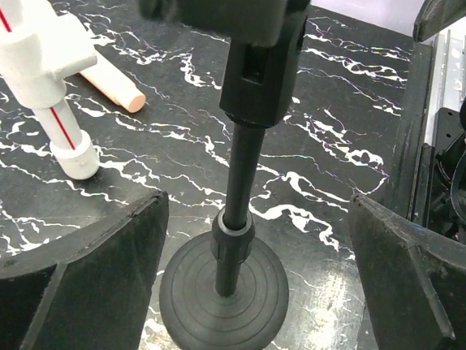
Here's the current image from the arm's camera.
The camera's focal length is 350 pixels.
From the jaws, the black stand at (224, 284) is off to the left as seen in the photo.
Direction to move the gripper sideways, toward the base disc: left.
